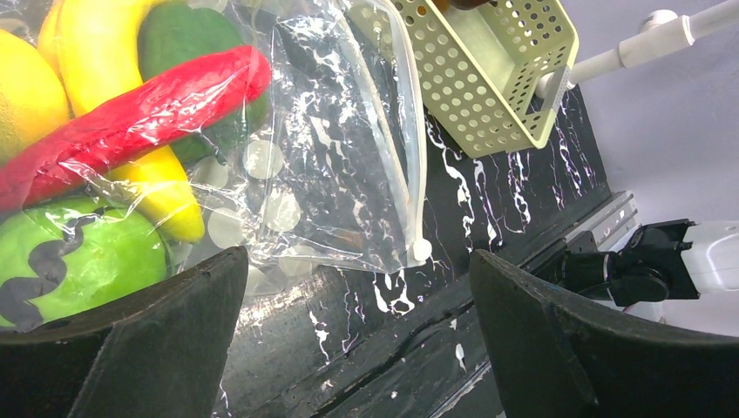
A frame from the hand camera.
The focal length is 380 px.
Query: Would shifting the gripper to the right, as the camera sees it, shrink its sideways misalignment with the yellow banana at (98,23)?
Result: no
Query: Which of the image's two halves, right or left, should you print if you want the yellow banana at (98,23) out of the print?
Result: right
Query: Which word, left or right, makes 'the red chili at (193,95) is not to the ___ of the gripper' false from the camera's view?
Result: left
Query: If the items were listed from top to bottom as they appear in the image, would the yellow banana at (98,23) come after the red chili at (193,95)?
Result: no
